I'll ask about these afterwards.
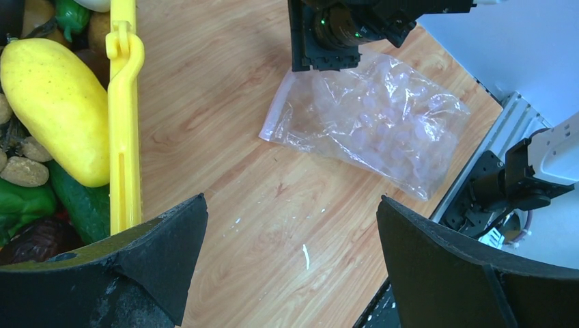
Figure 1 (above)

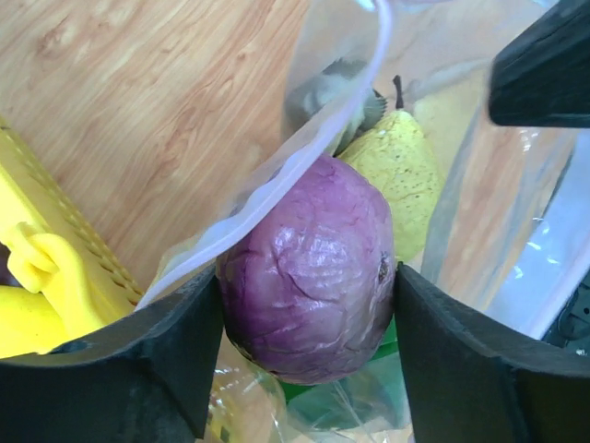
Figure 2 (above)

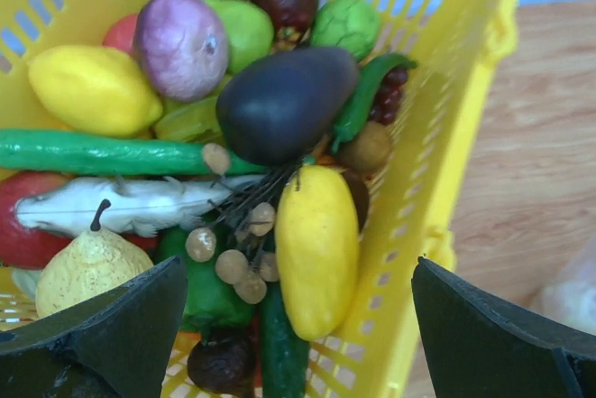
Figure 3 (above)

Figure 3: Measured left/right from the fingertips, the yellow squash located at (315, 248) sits 1 centimeter right.
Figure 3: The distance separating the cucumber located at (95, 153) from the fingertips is 20 centimeters.
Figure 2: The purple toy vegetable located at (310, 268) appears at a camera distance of 11 centimeters.
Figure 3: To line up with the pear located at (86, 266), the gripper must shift left.
